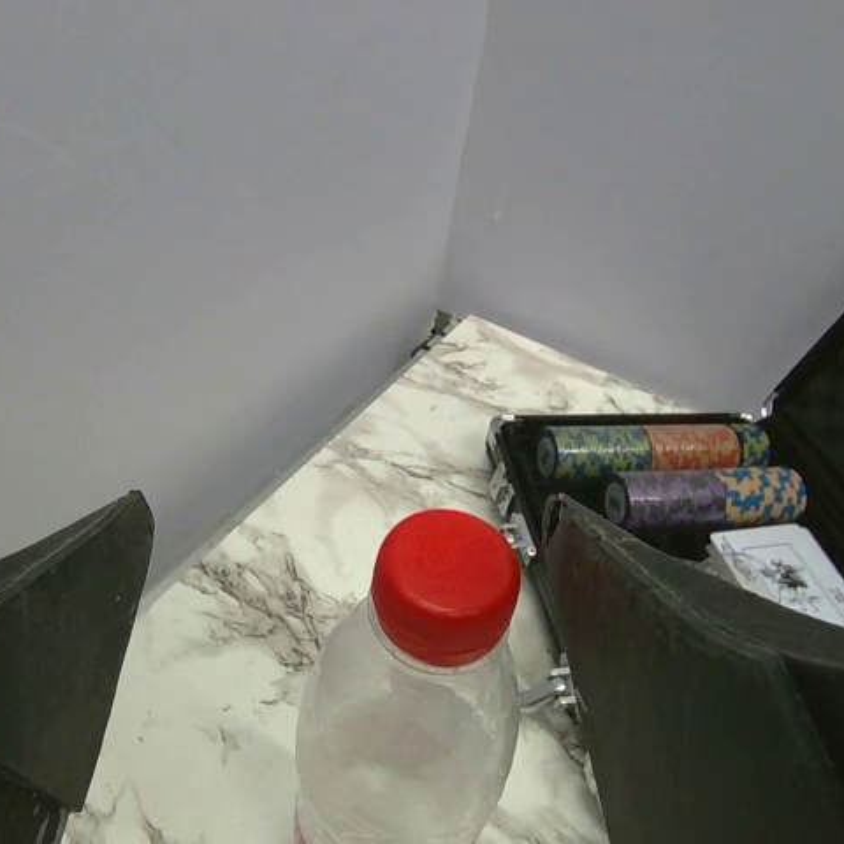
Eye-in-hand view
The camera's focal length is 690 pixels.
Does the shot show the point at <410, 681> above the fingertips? Nope.
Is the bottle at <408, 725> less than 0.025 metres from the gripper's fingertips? Nope.
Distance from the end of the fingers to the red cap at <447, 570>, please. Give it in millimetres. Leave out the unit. 26
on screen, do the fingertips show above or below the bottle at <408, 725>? Above.
